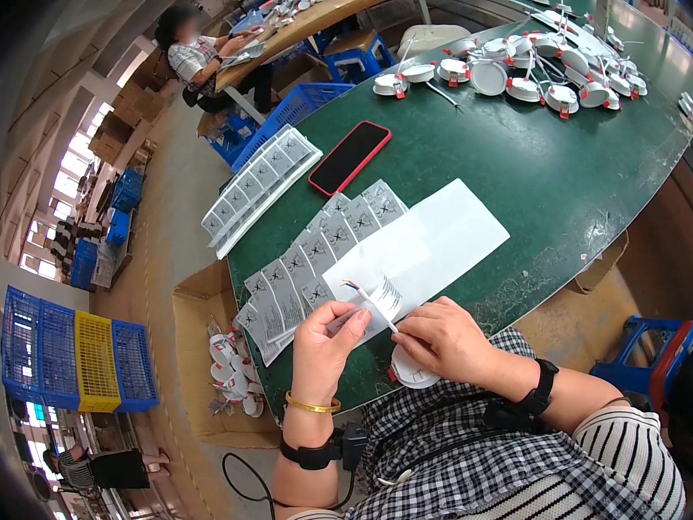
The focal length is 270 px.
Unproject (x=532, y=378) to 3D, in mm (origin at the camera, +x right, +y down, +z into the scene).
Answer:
(206, 134, 221)

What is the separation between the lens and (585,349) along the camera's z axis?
0.70 meters

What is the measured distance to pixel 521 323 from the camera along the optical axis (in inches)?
34.81

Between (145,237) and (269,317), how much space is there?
2920 millimetres

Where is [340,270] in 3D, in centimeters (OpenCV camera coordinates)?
(-1.0, 1.5, 40.0)

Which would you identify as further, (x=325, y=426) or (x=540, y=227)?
(x=540, y=227)

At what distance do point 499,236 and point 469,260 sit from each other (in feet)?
0.18

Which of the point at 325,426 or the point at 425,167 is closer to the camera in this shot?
the point at 325,426

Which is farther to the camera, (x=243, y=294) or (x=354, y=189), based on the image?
(x=243, y=294)

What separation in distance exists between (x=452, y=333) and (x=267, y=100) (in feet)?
5.40

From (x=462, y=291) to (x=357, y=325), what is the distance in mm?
154

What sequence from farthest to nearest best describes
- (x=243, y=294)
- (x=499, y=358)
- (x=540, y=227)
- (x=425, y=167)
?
(x=243, y=294) > (x=425, y=167) > (x=540, y=227) > (x=499, y=358)

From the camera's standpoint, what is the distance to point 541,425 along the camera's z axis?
233 mm

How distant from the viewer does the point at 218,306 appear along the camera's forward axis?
0.78 m

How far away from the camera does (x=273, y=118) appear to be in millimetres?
1301

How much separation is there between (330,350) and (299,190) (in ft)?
1.11

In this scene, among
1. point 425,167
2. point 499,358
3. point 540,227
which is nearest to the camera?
point 499,358

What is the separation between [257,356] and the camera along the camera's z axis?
1.399 ft

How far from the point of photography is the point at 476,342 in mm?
253

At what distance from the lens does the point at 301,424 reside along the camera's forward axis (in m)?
0.25

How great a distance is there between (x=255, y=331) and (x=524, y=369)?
0.42m

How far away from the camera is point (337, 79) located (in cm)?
135.6

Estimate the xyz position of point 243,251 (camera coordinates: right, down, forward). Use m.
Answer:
(-0.211, -0.017, 0.516)
